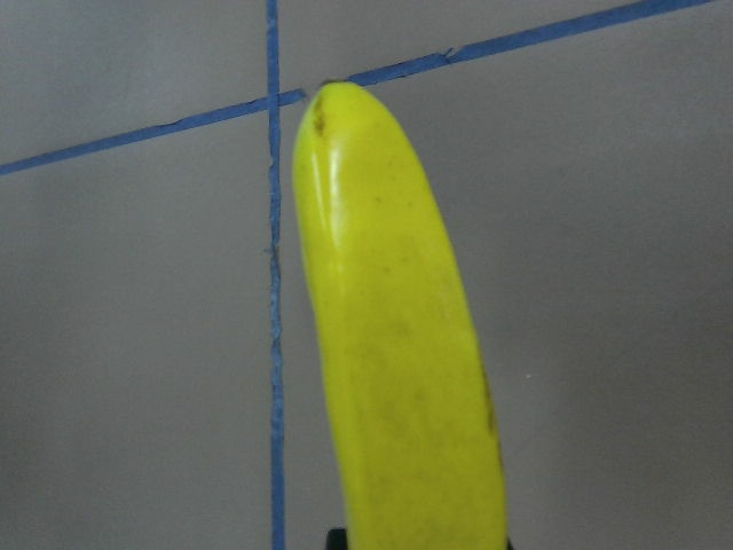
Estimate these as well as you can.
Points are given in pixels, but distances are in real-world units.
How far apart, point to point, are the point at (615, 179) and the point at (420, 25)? 15.8 centimetres.
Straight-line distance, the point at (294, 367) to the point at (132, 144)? 23.8 centimetres.
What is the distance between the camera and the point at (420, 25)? 34.3 centimetres.
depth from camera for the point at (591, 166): 29.2 centimetres.
